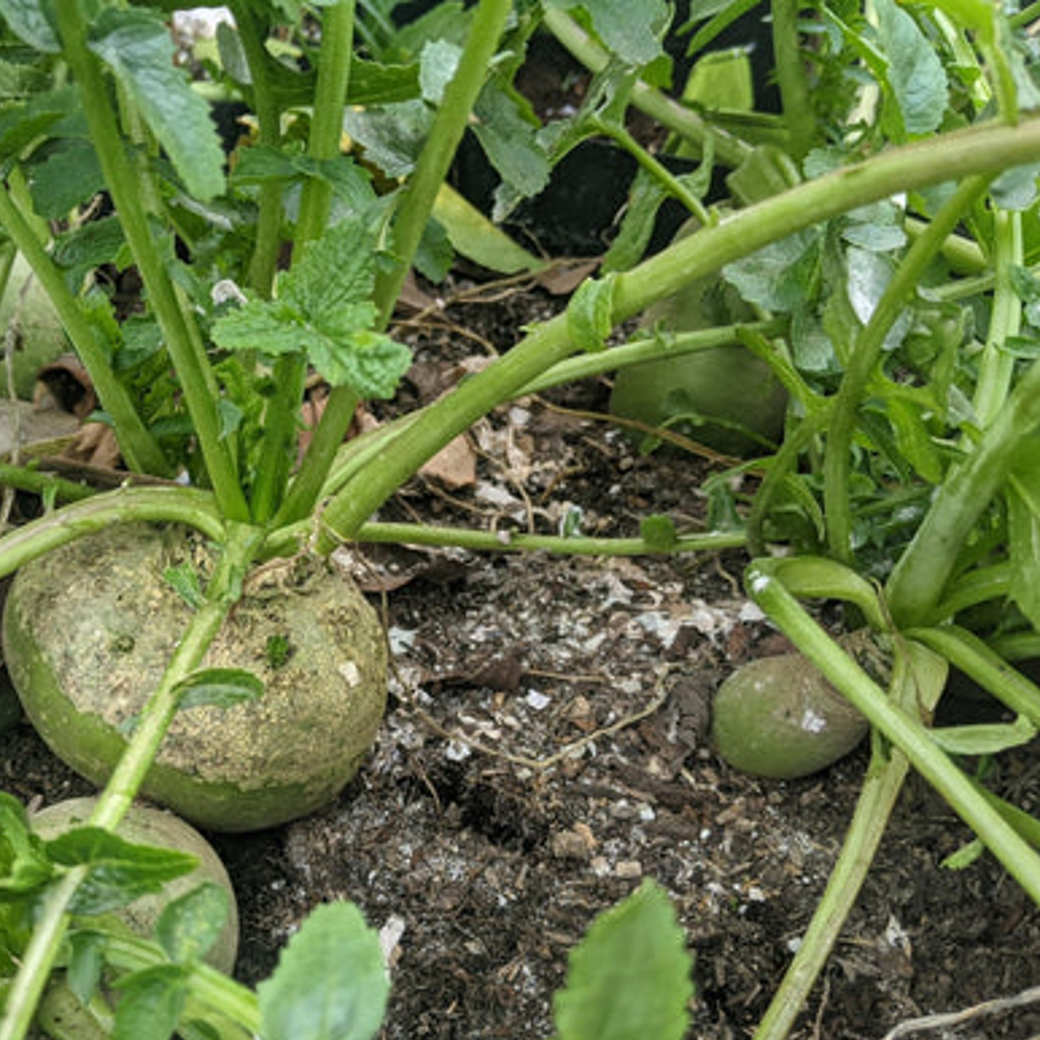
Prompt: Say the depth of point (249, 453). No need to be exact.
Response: 62 centimetres.

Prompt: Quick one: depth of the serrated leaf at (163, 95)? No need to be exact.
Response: 46 centimetres.

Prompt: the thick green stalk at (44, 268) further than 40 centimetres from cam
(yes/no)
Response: Yes.

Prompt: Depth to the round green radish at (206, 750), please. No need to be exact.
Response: 61 centimetres.

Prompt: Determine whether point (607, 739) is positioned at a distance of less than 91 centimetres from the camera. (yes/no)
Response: Yes.

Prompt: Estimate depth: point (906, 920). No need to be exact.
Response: 63 centimetres.

